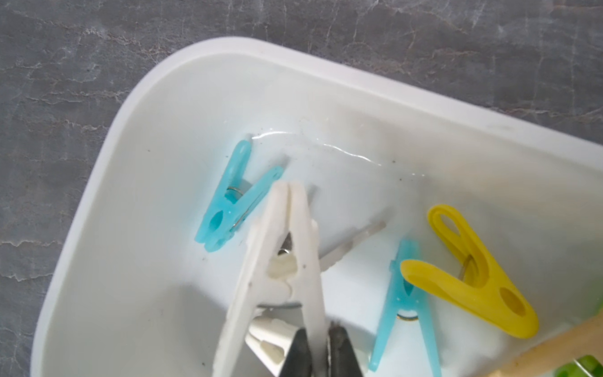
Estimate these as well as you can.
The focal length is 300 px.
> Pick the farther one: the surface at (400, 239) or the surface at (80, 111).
The surface at (80, 111).
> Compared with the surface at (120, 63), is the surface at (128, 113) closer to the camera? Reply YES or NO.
YES.
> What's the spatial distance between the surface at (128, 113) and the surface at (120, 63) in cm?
11.6 centimeters.
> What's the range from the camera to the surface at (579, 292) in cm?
12.0 centimeters.
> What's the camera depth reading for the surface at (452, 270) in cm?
13.4 centimeters.
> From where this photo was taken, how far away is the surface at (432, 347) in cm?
12.8 centimeters.
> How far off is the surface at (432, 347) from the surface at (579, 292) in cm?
6.2 centimeters.
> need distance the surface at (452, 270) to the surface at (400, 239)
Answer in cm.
2.5 centimeters.
